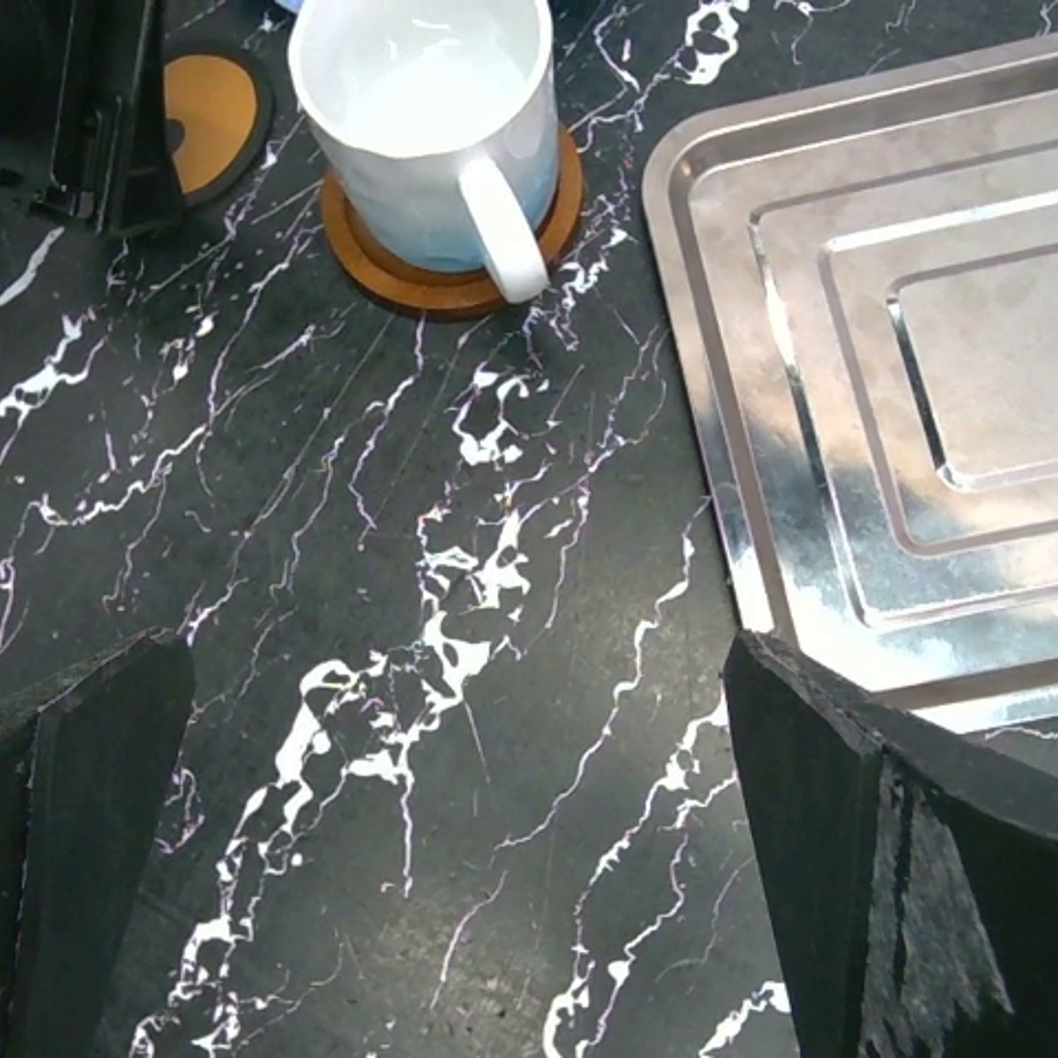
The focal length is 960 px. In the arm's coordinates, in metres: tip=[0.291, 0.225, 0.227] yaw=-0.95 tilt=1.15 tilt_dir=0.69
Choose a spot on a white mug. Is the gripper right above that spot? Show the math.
White mug: pixel (419, 71)
Going straight down, the gripper lands at: (563, 737)
Offset right in the picture ≈ -0.035 m
Offset up in the picture ≈ 0.214 m
Picture right, in the arm's axes = (cos(yaw), sin(yaw)) = (cos(-0.95), sin(-0.95)) = (0.582, -0.813)
Picture up, in the arm's axes = (-sin(yaw), cos(yaw)) = (0.813, 0.582)
Move = offset right × picture right + offset up × picture up = -0.035 × (0.582, -0.813) + 0.214 × (0.813, 0.582) = (0.154, 0.153) m
Goal = tip + move = (0.291, 0.225) + (0.154, 0.153) = (0.445, 0.378) m
Distance to move = √(0.154² + 0.153²) = 0.217 m
Lined up (within 0.02 m)? 0.217 ≥ 0.02, so no
